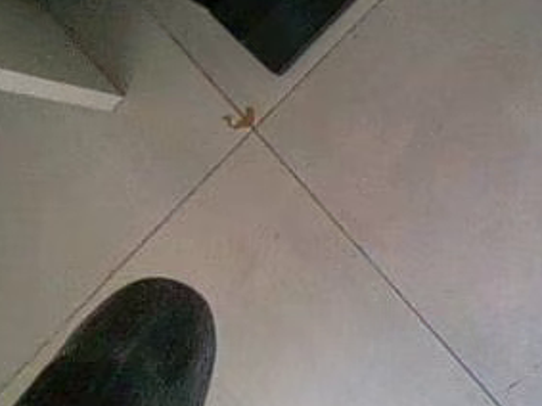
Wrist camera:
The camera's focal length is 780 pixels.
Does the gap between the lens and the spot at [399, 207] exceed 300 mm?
Yes.

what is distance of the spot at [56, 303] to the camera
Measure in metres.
0.733 m.

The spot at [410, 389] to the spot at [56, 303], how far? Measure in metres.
0.326 m.

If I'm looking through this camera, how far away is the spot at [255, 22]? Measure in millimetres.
619 mm.

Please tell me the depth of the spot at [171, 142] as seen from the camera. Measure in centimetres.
69.8 cm.

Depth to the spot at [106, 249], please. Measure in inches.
28.3 in.

